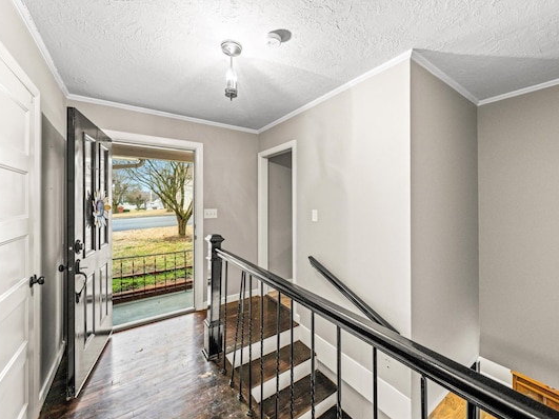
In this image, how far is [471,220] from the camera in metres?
2.43

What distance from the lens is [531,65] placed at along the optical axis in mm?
1862

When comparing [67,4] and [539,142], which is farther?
[539,142]

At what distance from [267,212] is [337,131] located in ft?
5.42

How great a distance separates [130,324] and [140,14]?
2865 millimetres

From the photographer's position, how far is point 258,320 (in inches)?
112

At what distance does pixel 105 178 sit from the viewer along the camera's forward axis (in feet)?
7.92

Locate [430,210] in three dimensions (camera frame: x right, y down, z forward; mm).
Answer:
(1151, 2, 1948)

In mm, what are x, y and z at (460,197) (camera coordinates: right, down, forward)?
(1629, -111, 2290)

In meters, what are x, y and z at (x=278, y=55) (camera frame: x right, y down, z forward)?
(-0.01, -1.10, 1.80)

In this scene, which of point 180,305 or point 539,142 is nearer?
point 539,142

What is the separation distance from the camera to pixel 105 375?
1984 millimetres

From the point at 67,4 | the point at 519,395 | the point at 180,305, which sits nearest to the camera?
the point at 519,395

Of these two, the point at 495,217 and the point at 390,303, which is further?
the point at 495,217

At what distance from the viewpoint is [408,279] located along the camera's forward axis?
5.88 feet

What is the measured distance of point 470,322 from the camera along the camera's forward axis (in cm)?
241

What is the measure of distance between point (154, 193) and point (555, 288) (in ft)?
18.0

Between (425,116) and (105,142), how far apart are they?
273cm

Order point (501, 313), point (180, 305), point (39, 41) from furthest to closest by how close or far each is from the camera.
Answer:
point (180, 305)
point (501, 313)
point (39, 41)

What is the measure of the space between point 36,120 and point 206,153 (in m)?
1.77

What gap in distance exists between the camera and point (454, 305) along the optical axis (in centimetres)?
221

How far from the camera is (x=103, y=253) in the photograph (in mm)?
2360

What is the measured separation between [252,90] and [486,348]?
3.37 m
